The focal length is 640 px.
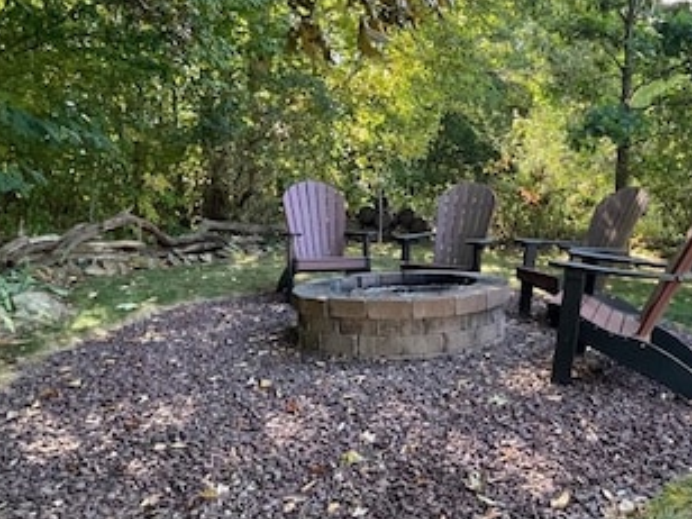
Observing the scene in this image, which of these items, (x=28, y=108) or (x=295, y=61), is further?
(x=295, y=61)

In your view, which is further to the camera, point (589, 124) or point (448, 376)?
point (589, 124)

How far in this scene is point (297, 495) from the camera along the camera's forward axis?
2104 millimetres

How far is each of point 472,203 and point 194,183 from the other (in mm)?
4086

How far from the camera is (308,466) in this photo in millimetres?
2273

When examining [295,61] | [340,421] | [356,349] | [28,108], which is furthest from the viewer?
[295,61]

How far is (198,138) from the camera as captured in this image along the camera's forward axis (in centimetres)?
718

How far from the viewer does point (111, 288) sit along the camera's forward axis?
5.33 metres

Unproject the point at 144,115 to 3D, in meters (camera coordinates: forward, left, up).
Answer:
(6.72, 1.87, 1.41)

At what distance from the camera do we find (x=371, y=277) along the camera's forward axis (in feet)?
13.8

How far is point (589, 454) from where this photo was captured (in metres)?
2.24

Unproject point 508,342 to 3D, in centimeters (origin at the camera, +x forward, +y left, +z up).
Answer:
(355, -93, -47)

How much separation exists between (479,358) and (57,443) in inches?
72.0

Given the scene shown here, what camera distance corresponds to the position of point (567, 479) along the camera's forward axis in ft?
6.86

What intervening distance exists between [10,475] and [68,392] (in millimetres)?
748

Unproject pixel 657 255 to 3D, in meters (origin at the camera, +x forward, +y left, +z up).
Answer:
(6.89, -3.60, 0.05)

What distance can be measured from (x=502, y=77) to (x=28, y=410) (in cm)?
754

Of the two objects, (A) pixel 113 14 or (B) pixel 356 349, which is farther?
(A) pixel 113 14

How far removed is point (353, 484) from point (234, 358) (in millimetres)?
1456

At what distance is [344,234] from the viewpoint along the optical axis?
4996 millimetres

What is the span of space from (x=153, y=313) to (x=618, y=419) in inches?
124

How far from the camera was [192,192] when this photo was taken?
7745 mm

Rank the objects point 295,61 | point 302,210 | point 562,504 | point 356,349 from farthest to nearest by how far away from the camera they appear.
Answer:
point 295,61, point 302,210, point 356,349, point 562,504
